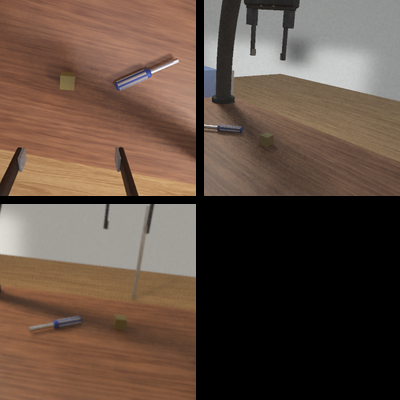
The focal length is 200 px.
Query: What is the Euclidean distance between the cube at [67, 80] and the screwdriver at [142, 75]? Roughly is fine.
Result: 6 inches
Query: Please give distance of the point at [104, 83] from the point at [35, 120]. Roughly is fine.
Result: 6 inches
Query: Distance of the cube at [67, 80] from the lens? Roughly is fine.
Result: 14 inches
